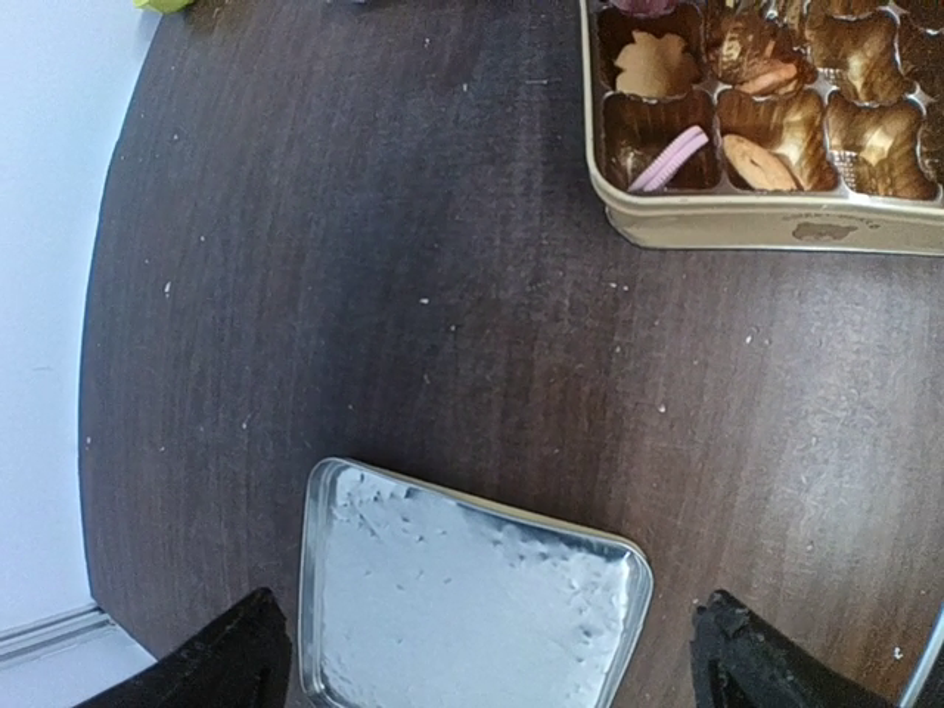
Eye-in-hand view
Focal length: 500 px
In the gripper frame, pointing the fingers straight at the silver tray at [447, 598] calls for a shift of 2.2 centimetres left and 12.1 centimetres down.
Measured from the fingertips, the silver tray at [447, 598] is 16.3 centimetres away.
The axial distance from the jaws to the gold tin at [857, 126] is 10.0 centimetres.
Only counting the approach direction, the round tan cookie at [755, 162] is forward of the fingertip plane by 11.3 centimetres.
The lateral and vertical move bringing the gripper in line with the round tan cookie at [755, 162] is 9.9 centimetres right and 9.3 centimetres up.
